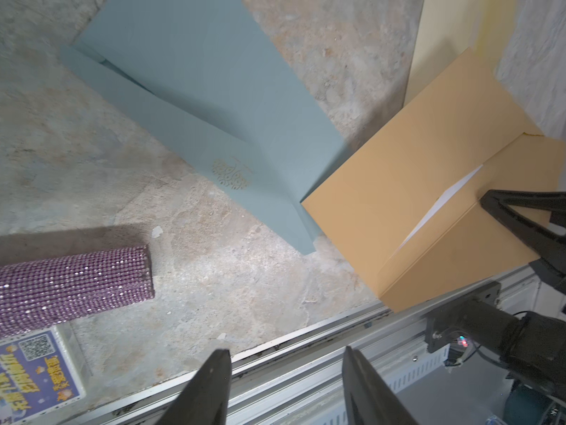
more distant: pixel [202, 127] or pixel [31, 280] = pixel [202, 127]
depth excess of pixel [273, 401] over pixel [54, 275] = 12 centimetres
distance pixel [202, 127] to pixel [399, 104] = 21 centimetres
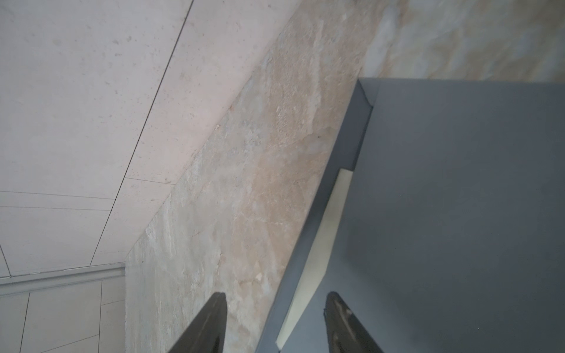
more distant: pixel [325, 66] or pixel [85, 281] = pixel [85, 281]
depth excess of pixel [91, 237] over pixel [474, 209] = 28 centimetres
distance pixel [91, 237] to pixel [330, 169] = 45 centimetres
